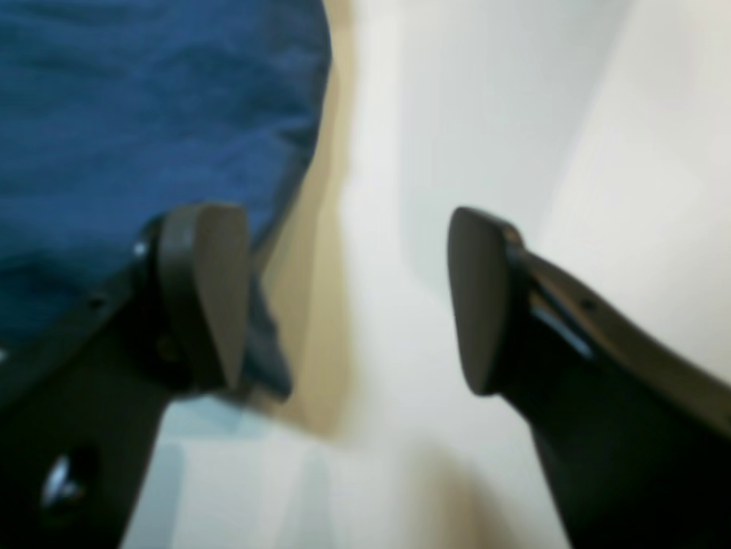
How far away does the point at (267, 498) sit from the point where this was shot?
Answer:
18.1 centimetres
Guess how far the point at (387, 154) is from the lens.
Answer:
23.6 centimetres
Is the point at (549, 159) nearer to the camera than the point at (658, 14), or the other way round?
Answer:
the point at (549, 159)
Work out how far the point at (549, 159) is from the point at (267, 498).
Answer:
21.9 centimetres
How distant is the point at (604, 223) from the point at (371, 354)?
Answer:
14.2 centimetres
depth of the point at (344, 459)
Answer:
18.8 centimetres
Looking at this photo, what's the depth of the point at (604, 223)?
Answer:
23.7 centimetres
